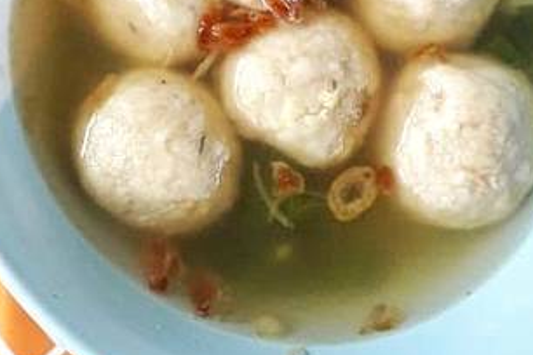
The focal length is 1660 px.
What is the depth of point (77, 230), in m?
0.403
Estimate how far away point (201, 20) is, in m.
0.412
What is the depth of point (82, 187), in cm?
40.8
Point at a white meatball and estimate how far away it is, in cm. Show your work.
Location: (462, 140)
Edge pixels: (453, 54), (471, 227)
Apparent size = sqrt((471 - 453)^2 + (227 - 54)^2) = 174 px
True size: about 4.2 cm
Depth = focal length * true size / apparent size = 1660 * 4.2 / 174 = 40.1 cm
